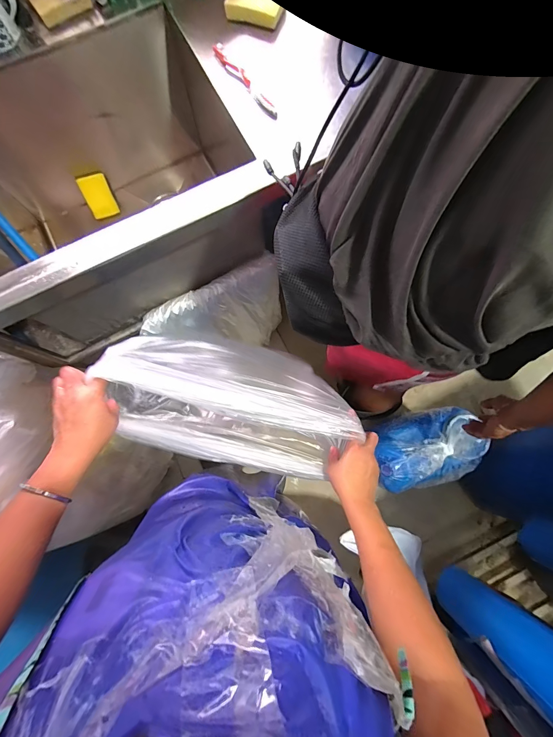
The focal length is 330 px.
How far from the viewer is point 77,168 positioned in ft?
3.08

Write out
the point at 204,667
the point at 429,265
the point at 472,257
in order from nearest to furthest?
1. the point at 204,667
2. the point at 472,257
3. the point at 429,265

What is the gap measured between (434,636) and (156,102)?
1326mm

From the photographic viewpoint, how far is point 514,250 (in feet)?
0.78

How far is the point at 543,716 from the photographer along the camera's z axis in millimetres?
432

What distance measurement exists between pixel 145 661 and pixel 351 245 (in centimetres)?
37.4

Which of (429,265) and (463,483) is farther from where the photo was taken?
(463,483)

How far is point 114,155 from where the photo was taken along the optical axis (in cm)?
99.3

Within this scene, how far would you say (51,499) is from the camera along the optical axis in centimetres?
39.3

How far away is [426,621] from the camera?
0.36m

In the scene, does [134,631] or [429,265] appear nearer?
[134,631]

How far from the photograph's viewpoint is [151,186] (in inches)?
40.77

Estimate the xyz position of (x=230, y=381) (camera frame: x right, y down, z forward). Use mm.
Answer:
(-72, 21, 521)

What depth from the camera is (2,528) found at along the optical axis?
34.9 cm

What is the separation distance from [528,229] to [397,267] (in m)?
0.11

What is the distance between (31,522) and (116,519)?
54.6 centimetres

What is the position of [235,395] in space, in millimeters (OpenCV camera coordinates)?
(-65, 42, 518)

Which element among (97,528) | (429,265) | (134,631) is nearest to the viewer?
(134,631)

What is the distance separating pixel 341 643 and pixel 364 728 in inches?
1.65

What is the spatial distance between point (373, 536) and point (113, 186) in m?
1.20

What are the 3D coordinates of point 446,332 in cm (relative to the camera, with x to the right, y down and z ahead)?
(17.0, -3.6, 32.9)

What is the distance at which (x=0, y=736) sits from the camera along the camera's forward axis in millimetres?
156

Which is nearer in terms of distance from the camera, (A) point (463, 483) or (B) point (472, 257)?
(B) point (472, 257)
